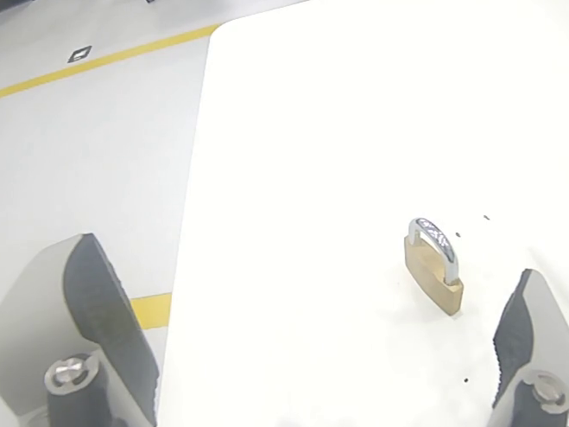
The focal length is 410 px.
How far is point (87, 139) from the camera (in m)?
1.579
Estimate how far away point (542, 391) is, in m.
0.082
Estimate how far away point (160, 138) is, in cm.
147.3
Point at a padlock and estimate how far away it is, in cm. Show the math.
Location: (433, 268)
Edges: (408, 226), (461, 302)
Span in pixels = sqrt((461 - 408)**2 + (302 - 226)**2) = 93 px
True span ~ 5.0 cm
Distance from the camera = focal length * true span / span in pixels = 410 * 5.0 / 93 = 22.0 cm
